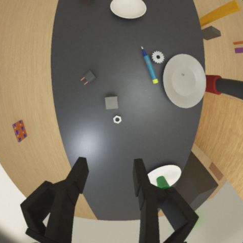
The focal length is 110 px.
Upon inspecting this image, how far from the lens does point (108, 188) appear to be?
0.544 meters

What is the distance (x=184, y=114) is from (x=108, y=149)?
1.150 feet

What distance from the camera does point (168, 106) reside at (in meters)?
0.376

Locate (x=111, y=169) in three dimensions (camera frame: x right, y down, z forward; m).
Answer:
(-0.049, 0.230, 0.480)

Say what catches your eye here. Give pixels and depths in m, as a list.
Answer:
- marker (149, 66): 0.310 m
- bowl (128, 8): 0.233 m
- plate (186, 84): 0.342 m
- block (111, 101): 0.328 m
- nut (117, 121): 0.384 m
- cup (162, 182): 0.458 m

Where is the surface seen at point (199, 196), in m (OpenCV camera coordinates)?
(0.755, 0.714, 0.659)

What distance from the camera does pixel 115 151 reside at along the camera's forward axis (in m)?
0.441

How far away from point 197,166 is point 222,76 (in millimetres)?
1560

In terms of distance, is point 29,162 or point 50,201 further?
point 29,162

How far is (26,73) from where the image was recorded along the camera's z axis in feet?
3.541

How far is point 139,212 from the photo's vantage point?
0.712 meters

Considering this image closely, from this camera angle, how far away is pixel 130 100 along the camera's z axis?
14.45 inches

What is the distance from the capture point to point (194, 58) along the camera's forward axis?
11.29 inches

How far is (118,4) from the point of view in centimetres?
22.3

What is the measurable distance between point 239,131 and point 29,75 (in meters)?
2.697

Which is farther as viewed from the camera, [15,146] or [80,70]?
[15,146]

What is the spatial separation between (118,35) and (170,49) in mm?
190

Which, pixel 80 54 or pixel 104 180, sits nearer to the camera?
pixel 80 54
